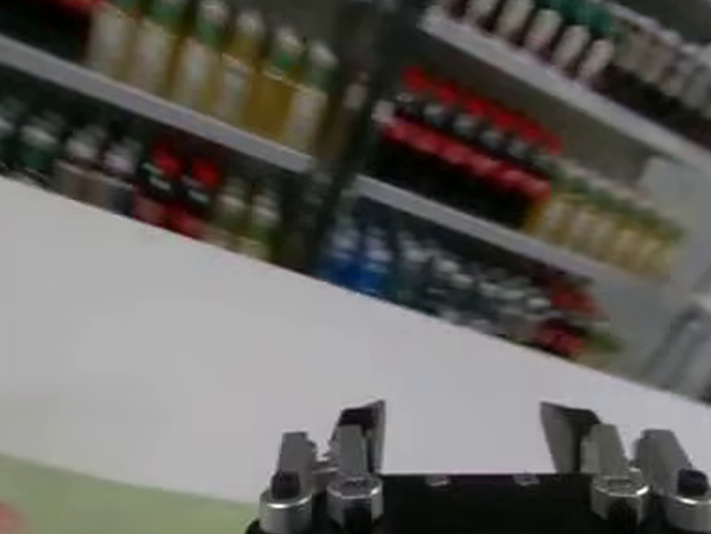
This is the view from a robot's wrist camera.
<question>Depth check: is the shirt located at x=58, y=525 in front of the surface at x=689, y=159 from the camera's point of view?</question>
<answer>yep</answer>
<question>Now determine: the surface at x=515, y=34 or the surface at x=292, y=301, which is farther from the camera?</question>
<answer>surface at x=515, y=34</answer>
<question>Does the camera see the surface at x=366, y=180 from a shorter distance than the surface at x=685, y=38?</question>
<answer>yep</answer>
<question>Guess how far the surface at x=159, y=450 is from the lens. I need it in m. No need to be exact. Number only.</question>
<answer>0.4</answer>
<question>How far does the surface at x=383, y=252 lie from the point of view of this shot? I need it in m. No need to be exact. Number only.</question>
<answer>1.4</answer>
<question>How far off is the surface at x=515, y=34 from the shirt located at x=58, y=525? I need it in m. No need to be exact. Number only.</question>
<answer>1.2</answer>
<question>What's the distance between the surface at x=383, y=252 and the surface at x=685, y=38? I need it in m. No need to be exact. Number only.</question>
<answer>1.1</answer>
